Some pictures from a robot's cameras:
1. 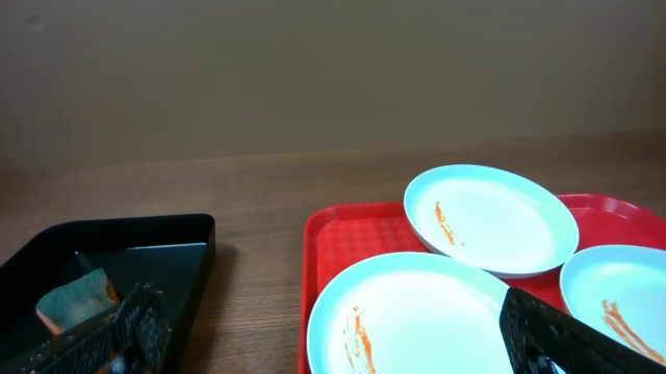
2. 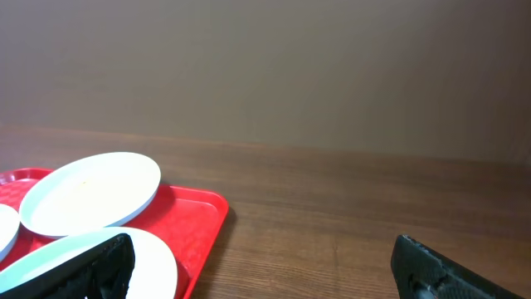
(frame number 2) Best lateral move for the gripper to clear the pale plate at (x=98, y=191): right.
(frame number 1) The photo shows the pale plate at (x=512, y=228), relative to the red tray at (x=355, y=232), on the right.
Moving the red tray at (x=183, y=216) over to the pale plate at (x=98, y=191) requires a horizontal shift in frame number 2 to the left.
